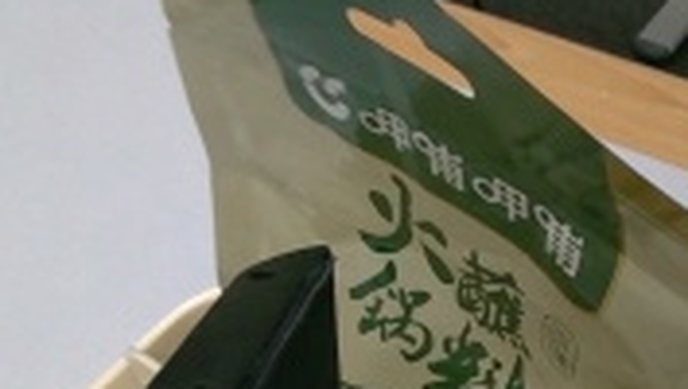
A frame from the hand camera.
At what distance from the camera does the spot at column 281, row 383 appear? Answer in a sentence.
The depth of the spot at column 281, row 383 is 79mm.
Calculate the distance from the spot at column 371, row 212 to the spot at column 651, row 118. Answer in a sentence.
The segment joining the spot at column 371, row 212 and the spot at column 651, row 118 has a length of 231mm.
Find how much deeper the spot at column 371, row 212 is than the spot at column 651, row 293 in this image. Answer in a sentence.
From the camera, the spot at column 371, row 212 is more distant than the spot at column 651, row 293 by 54mm.
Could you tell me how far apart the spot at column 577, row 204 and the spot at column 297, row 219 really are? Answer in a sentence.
The segment joining the spot at column 577, row 204 and the spot at column 297, row 219 has a length of 84mm.
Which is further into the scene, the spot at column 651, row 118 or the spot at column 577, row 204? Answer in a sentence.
Of the spot at column 651, row 118 and the spot at column 577, row 204, the more remote from the camera is the spot at column 651, row 118.
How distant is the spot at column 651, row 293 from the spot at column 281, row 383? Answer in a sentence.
Taking depth into account, the spot at column 281, row 383 and the spot at column 651, row 293 are 65mm apart.
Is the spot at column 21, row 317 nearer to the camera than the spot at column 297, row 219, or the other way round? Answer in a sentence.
Out of the spot at column 297, row 219 and the spot at column 21, row 317, closest to the camera is the spot at column 297, row 219.
